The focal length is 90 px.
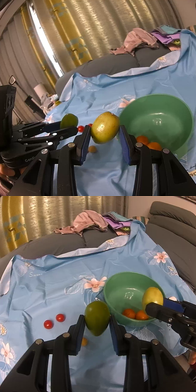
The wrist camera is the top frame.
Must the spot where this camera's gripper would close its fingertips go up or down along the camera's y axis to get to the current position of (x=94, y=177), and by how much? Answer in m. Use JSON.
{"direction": "down", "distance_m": 0.170}

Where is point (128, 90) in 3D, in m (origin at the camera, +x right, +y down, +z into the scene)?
(0.167, -0.044, 0.488)

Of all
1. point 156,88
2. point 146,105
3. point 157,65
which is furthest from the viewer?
point 157,65

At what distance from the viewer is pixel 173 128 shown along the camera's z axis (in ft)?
0.640

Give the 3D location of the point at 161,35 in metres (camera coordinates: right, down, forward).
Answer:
(0.430, -0.449, 0.427)

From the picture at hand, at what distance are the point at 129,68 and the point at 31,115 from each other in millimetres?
2250

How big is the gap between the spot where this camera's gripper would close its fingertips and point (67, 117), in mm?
85

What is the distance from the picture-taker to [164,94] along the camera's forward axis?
232 mm

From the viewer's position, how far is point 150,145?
0.172 metres

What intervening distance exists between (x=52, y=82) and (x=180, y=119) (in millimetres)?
1468

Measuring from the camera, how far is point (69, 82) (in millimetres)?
739

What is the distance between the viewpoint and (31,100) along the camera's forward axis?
124.5 centimetres

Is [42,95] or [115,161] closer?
[115,161]

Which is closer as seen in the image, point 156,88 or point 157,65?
point 156,88

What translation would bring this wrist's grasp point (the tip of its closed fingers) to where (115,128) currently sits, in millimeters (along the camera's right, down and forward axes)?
(10, -7, -22)

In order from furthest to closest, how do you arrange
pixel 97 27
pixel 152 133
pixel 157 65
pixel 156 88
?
pixel 97 27 → pixel 157 65 → pixel 156 88 → pixel 152 133

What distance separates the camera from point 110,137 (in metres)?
0.102

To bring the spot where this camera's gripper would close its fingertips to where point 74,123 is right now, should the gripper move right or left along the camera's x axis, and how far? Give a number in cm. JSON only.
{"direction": "left", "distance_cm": 5.8}

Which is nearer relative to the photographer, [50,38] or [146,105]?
[146,105]

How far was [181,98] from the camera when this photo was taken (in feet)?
0.871

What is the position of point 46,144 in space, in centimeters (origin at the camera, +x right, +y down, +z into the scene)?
(-6.8, 5.8, 9.6)

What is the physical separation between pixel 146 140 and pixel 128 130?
0.076 m

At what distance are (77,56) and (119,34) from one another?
0.561 m

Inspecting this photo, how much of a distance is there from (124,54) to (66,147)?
0.683 metres

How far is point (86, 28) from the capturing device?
2.812ft

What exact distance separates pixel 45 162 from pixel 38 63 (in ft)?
5.122

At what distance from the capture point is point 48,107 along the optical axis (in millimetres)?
833
